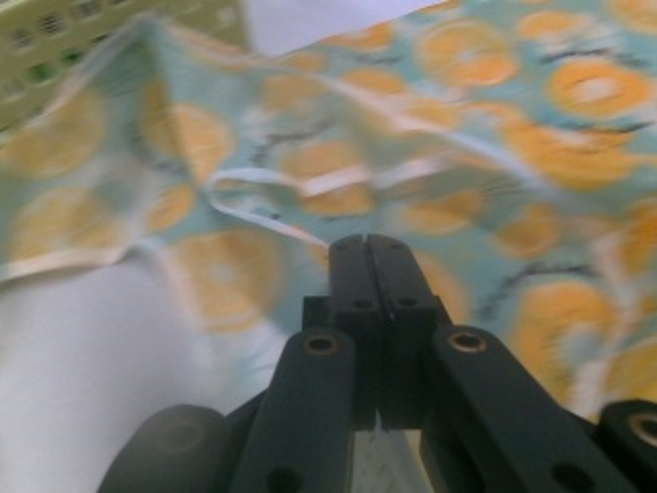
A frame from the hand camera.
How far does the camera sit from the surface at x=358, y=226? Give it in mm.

173 millimetres

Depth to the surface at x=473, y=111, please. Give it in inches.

8.7 inches

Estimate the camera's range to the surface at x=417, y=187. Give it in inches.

6.9 inches

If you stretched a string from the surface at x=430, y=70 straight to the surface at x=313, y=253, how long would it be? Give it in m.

0.141 metres

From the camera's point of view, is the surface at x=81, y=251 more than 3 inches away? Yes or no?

yes

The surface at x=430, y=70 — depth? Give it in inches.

9.6 inches

